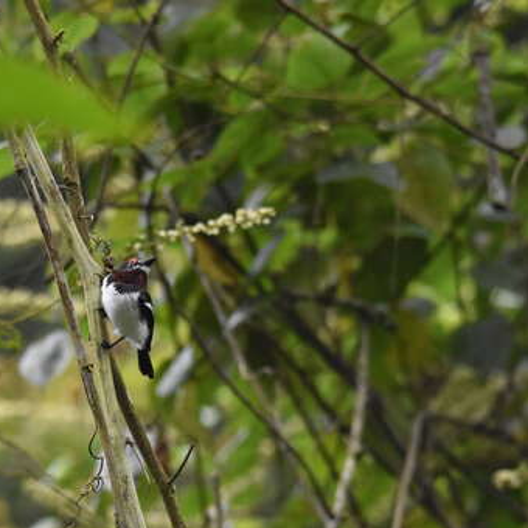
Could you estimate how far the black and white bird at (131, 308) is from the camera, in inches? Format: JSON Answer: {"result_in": 42.3}
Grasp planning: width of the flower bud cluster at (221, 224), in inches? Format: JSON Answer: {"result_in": 0.5}
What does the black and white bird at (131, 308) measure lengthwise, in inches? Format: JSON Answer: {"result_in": 3.3}
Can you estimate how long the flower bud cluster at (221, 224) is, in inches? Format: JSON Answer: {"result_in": 3.7}
